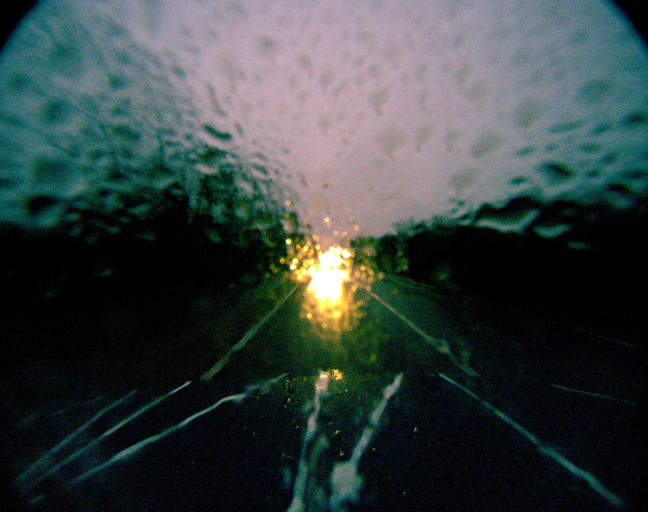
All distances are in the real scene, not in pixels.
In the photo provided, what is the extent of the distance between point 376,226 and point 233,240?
45019mm

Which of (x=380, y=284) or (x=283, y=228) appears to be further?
(x=283, y=228)

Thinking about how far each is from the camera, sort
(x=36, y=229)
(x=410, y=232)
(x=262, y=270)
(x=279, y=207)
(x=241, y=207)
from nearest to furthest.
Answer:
(x=36, y=229)
(x=262, y=270)
(x=241, y=207)
(x=410, y=232)
(x=279, y=207)

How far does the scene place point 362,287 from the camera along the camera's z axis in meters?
12.0

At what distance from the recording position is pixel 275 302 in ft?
29.8

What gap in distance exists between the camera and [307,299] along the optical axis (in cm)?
905

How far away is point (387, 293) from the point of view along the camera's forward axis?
9841 mm

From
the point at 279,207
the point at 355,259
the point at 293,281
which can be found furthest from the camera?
the point at 355,259

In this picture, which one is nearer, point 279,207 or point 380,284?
point 380,284

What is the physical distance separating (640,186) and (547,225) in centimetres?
954

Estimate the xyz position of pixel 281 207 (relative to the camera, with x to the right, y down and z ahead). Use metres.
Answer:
(-11.23, -13.07, 58.34)

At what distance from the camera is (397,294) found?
9621 mm

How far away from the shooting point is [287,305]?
8.02 meters

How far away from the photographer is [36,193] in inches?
415

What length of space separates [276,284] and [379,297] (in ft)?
28.2

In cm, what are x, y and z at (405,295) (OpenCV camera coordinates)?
(335, 153, 951)

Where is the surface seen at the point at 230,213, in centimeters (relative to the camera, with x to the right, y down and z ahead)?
(-1840, -883, 4423)

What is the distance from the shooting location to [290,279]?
18787mm

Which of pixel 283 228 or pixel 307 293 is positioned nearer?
pixel 307 293

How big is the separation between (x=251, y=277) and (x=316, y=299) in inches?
485

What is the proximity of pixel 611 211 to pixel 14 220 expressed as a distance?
115 feet

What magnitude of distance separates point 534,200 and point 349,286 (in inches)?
873

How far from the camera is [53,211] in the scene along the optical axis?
10.6 meters
